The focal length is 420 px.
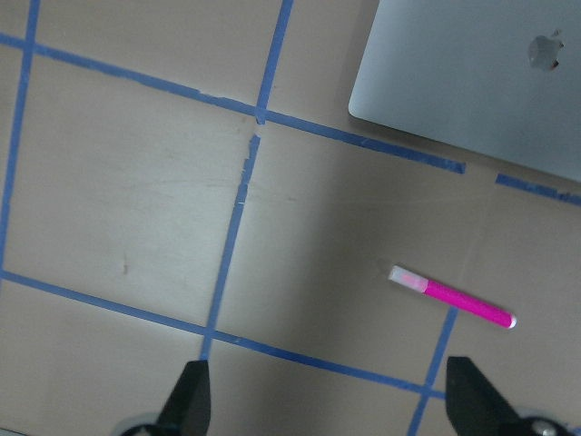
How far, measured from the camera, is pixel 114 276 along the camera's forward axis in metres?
0.454

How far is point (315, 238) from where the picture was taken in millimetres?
433

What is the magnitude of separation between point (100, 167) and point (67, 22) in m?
0.143

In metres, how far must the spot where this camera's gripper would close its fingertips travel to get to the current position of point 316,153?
0.286

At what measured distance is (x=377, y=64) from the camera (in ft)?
1.285

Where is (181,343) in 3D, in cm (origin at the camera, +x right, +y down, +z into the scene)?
(-12.3, 13.6, 46.3)

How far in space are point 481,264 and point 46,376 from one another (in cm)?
49.5

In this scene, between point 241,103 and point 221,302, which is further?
point 221,302

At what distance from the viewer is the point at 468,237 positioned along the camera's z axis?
0.423 m

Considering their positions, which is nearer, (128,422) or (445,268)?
(445,268)

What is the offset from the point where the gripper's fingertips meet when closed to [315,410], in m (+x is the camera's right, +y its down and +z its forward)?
(0.013, 0.154, 0.307)

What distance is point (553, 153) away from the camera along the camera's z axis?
0.396 metres

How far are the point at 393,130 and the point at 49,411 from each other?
498 mm

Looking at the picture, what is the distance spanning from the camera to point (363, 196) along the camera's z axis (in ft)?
1.386

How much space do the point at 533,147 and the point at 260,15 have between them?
0.285 metres

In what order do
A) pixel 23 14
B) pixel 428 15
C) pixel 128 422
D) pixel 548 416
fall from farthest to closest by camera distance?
1. pixel 128 422
2. pixel 548 416
3. pixel 23 14
4. pixel 428 15

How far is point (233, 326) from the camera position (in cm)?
45.6

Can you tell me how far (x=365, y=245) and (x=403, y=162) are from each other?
3.61 inches

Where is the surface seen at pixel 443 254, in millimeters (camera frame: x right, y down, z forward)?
(153, 36, 428)

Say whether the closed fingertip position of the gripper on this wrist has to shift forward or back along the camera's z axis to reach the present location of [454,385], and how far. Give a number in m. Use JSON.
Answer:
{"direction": "back", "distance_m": 0.021}

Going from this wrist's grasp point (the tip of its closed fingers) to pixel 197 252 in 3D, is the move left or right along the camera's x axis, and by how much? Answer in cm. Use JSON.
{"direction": "left", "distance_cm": 11.3}

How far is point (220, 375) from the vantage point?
46.7 centimetres

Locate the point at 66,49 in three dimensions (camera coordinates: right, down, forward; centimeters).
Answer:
(-22.3, -16.8, 41.5)

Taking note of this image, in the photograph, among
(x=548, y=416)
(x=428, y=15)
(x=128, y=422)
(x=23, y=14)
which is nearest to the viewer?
(x=428, y=15)

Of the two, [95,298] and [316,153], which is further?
[95,298]

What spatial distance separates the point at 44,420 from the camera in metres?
0.492

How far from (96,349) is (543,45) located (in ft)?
1.794
